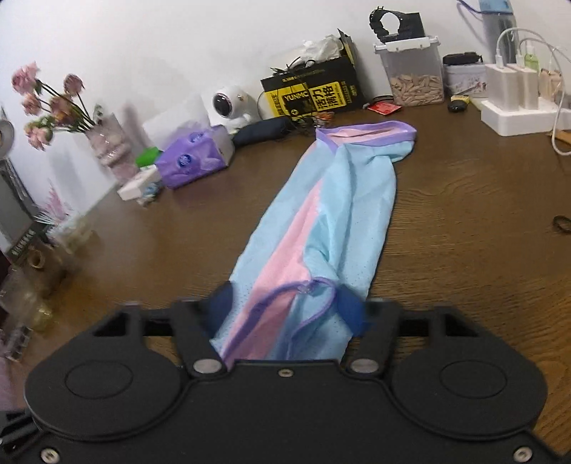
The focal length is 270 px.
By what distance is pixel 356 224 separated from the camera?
0.770 feet

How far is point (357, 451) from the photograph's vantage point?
0.03 metres

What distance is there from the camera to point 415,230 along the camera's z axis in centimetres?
20.9

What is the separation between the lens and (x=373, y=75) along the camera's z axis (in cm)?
44.1

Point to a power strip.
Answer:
(518, 107)

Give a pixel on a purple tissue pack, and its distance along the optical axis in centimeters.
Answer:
(192, 161), 46.5 centimeters

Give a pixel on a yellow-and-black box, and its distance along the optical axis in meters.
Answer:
[314, 92], 0.471 meters

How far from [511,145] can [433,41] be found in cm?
21.4

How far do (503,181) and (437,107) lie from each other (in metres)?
0.25

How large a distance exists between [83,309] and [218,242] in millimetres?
252

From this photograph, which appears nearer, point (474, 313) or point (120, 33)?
point (474, 313)

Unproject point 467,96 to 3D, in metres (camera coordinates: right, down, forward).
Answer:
(0.305, -0.234, 0.339)

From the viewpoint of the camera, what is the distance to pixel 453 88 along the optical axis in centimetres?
34.2

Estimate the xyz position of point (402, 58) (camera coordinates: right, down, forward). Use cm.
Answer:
(18.3, -28.2, 33.8)

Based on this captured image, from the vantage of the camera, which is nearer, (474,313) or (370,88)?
(474,313)

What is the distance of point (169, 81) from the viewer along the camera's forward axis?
1.875 ft

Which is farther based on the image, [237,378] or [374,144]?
[374,144]

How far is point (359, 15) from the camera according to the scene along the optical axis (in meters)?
0.35

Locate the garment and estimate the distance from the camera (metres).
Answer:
(343, 199), 0.253 metres

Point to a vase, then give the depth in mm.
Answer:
[104,142], 650 mm

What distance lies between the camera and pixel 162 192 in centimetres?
52.8
